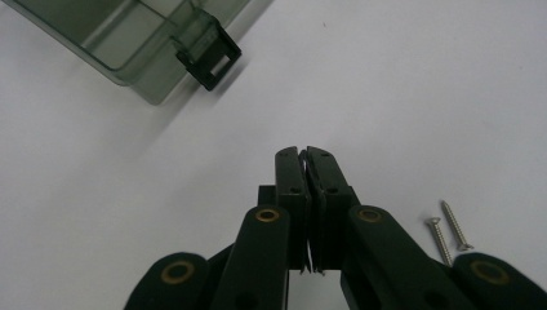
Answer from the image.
[request] From where the camera is, is point (x=69, y=249) the more distant one compared to the box located at (x=128, y=39)?
(a) Yes
(b) No
[reply] (b) No
[request] What's the range from the camera to the screws located at (x=454, y=227)?
(a) 0.13 metres
(b) 0.07 metres
[reply] (a) 0.13 metres
[request] How far is point (x=32, y=292) from where the picture was taken?
(a) 0.37 metres
(b) 0.22 metres
(c) 0.13 metres
(d) 0.62 metres
[reply] (c) 0.13 metres
[request] What's the z-distance of point (x=431, y=115) from the camera?
(a) 0.31 metres
(b) 0.07 metres
(c) 0.03 metres
(d) 0.15 metres
[reply] (d) 0.15 metres
[request] What's the distance to the black latch located at (x=210, y=58) from the camera position?
(a) 0.50 metres
(b) 0.32 metres
(c) 0.21 metres
(d) 0.14 metres
[reply] (d) 0.14 metres
[request] distance camera point (x=325, y=110)
(a) 0.15 metres
(b) 0.52 metres
(c) 0.28 metres
[reply] (a) 0.15 metres
[request] How far from the camera would you say point (x=259, y=184) is?
(a) 0.14 metres
(b) 0.09 metres
[reply] (a) 0.14 metres
[request] Where along the depth axis is point (x=381, y=53), counting from the camera?
(a) 0.30 metres
(b) 0.16 metres
(c) 0.57 metres
(d) 0.08 metres
[reply] (b) 0.16 metres
